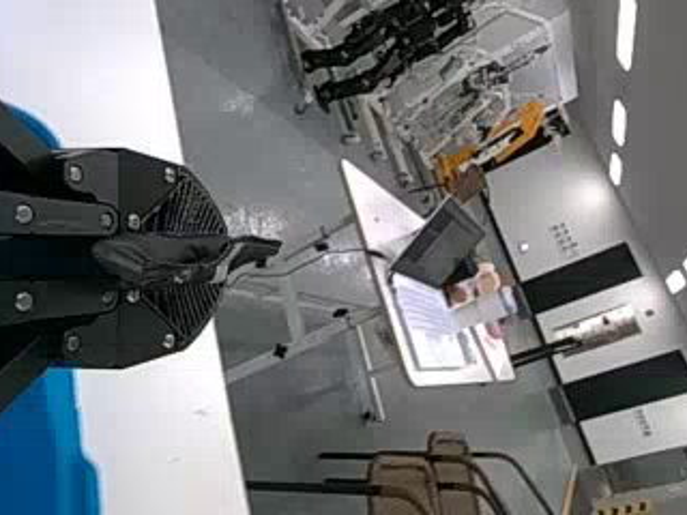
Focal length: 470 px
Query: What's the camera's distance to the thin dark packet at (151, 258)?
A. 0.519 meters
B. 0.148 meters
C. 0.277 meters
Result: B
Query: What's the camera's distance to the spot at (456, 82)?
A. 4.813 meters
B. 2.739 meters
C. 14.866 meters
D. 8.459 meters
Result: A
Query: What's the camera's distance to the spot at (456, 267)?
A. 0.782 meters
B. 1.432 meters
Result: B
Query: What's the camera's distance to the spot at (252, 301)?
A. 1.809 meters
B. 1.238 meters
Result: A
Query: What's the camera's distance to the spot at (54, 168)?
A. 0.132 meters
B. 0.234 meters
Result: A
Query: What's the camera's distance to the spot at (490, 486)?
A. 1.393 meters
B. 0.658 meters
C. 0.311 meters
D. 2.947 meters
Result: A
